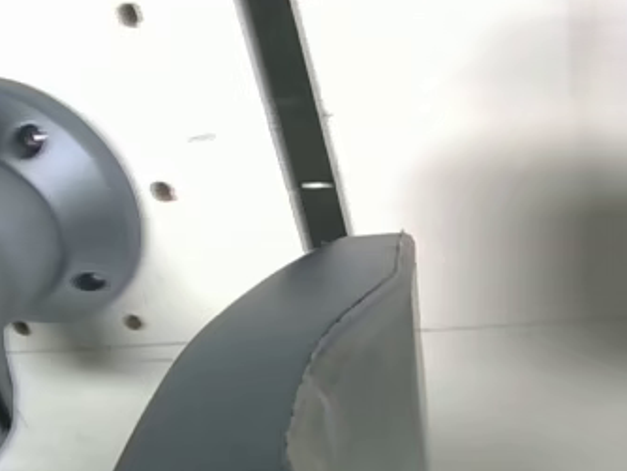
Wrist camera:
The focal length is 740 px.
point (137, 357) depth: 0.350 meters
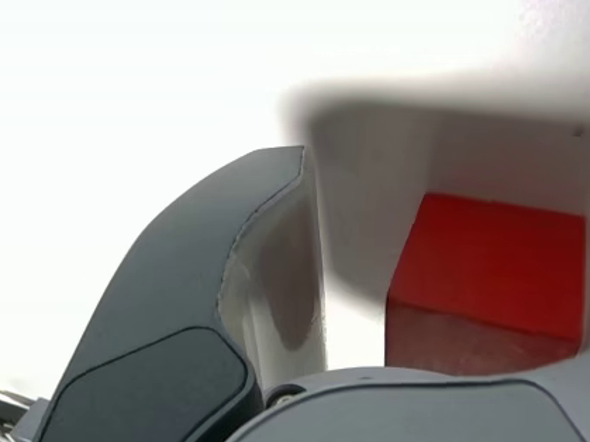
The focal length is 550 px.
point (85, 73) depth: 0.169 meters
